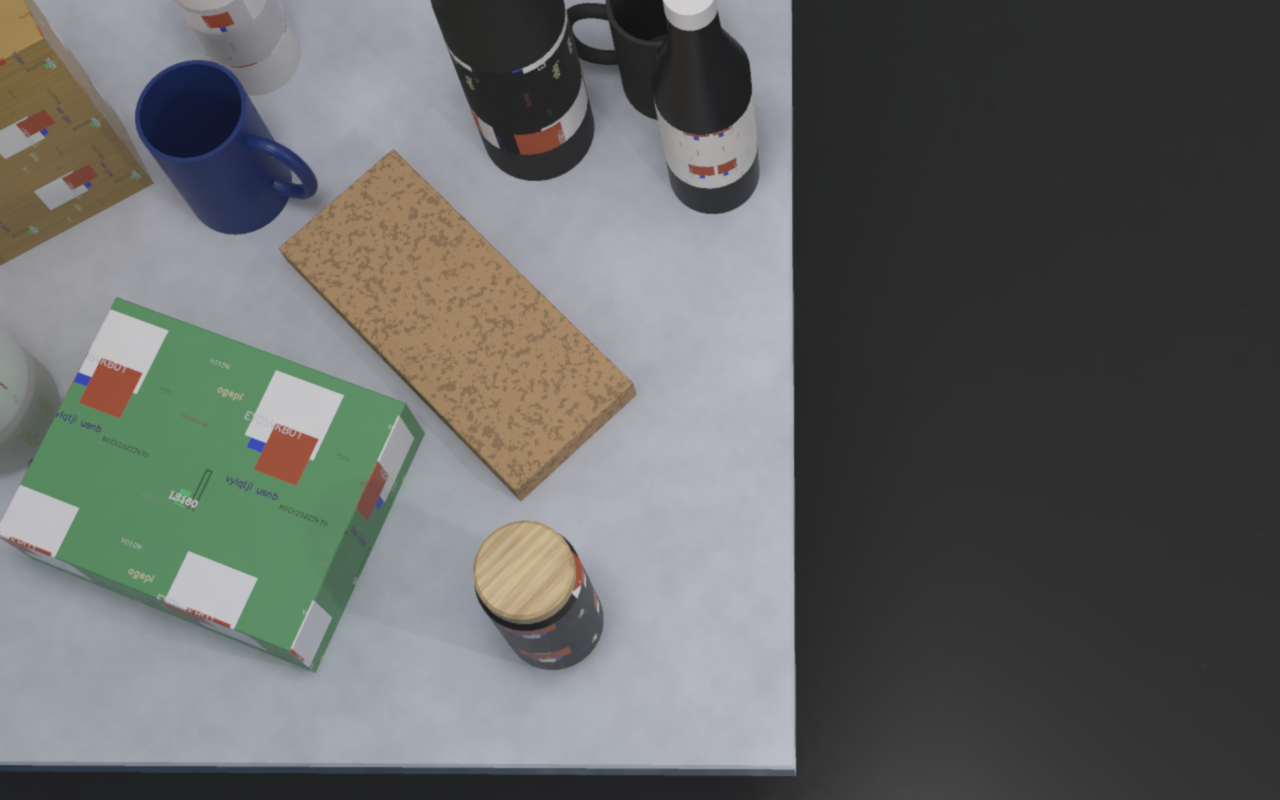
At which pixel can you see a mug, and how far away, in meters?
[234, 170], 1.267 meters

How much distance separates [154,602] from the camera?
122.5cm

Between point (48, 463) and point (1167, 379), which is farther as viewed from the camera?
point (1167, 379)

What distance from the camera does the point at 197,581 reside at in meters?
1.20

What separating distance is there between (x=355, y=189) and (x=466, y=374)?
0.15 m

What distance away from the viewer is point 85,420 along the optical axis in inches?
48.89

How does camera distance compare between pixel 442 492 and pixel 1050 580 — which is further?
pixel 1050 580

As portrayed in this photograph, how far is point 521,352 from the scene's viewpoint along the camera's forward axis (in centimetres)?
126.9

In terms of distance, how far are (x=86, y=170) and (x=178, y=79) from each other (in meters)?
0.09

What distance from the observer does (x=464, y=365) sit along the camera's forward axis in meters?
1.27

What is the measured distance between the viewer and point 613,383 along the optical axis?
4.122ft

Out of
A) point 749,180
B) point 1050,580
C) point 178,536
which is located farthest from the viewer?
point 1050,580

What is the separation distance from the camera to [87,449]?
4.053ft

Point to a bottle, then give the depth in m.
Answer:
[705, 109], 1.180 m

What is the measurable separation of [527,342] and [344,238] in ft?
0.47

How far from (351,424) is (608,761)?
0.844 feet

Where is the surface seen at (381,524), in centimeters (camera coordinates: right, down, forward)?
(-16.3, 7.8, 126.1)

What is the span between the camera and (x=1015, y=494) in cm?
190.8

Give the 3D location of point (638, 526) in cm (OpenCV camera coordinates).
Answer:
(-0.1, 7.9, 124.9)
